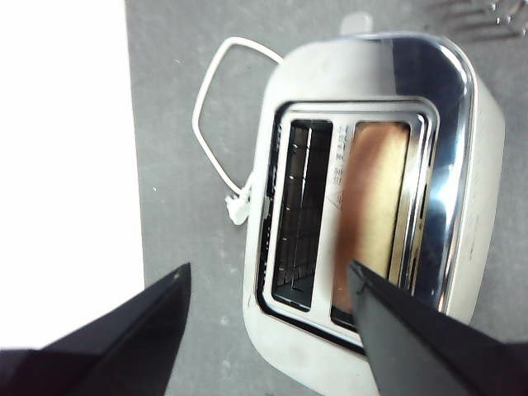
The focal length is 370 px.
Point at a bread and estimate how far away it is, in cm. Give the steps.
Location: (371, 193)
Endpoints: (339, 212), (395, 221)
Size in pixels = √((395 - 339)² + (221 - 212)²) = 57 px
Physical size ≈ 3.8 cm
Distance from the camera = focal length × physical size / size in pixels = 370 × 3.8 / 57 = 24.7 cm
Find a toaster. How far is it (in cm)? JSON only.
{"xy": [285, 354], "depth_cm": 28.4}
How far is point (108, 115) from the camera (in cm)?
66.1
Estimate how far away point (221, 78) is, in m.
0.560
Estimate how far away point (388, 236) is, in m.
0.232
